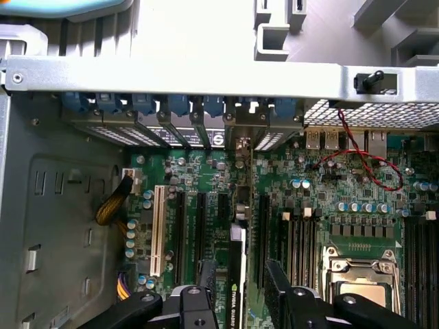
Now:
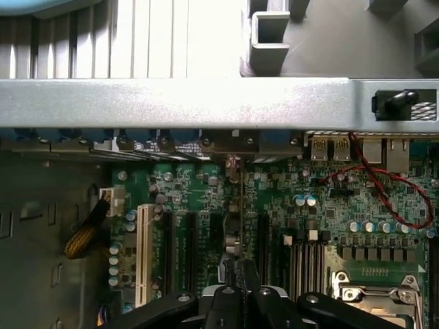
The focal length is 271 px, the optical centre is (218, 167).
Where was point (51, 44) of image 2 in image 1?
[77, 45]
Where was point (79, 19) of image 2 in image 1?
[104, 25]
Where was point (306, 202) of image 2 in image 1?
[301, 185]
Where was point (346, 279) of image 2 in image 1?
[335, 253]
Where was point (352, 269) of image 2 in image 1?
[340, 244]
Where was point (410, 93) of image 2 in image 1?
[378, 73]
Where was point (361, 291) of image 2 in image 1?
[348, 263]
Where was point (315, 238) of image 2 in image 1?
[309, 214]
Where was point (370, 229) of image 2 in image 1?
[355, 209]
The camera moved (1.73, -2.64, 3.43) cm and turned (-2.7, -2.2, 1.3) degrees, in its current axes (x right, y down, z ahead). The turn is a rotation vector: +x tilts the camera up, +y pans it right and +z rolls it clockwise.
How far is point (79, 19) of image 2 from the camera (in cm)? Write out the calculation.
Same point in image 1: (104, 25)
Lens distortion: small
Without the rotation = (104, 25) rotated by (2.7, 2.2, -1.3) degrees = (110, 13)
Parallax in x = 110 - 79 = 31 px
Pixels from centre = 110 - 218 = -108 px
Depth = (focal length · move right - pixels from centre · move ahead) / parallax = (271 · 1.73 - (-108) · 3.43) / 31 = (468.83 - (-370.44)) / 31 = 839.27 / 31 = 27.1 cm
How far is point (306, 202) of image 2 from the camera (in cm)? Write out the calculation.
Same point in image 1: (301, 185)
Lens distortion: small
Without the rotation = (301, 185) rotated by (2.7, 2.2, -1.3) degrees = (313, 170)
Parallax in y = 170 - 202 = -32 px
Pixels from centre = 170 - 167 = 3 px
Depth = (focal length · move down - pixels from centre · move ahead) / parallax = (271 · (-2.64) - 3 · 3.43) / (-32) = (-715.44 - 10.29) / (-32) = -725.73 / (-32) = 22.7 cm
